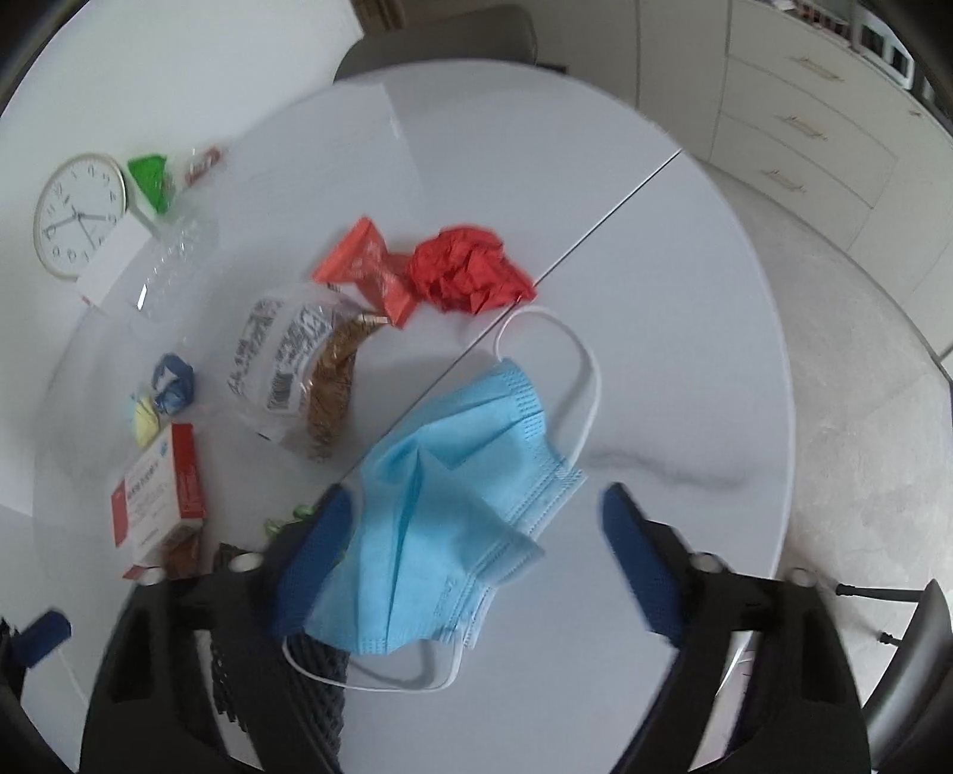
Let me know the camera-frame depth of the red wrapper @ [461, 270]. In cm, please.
18.0 cm

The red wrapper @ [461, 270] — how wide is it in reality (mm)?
54 mm

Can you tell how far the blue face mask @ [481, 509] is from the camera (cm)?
11.1 cm

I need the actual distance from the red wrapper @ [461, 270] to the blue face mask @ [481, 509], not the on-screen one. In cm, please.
12.1 cm

